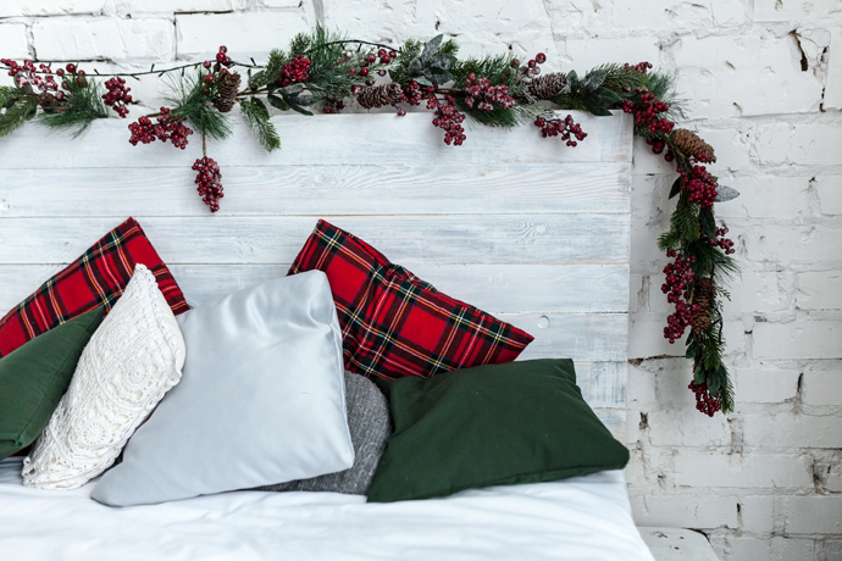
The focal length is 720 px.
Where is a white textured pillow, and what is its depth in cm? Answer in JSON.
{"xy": [111, 389], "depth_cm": 119.8}
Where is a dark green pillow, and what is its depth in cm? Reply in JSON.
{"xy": [491, 432], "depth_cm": 114.9}
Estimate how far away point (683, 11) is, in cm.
149.6
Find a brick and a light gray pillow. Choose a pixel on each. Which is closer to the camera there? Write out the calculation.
Brick: at (744, 76), depth: about 150.5 cm
Light gray pillow: at (245, 400), depth: about 116.9 cm
Compare the depths: 116.9 < 150.5
Answer: light gray pillow
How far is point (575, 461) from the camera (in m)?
1.128
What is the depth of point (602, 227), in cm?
148.8
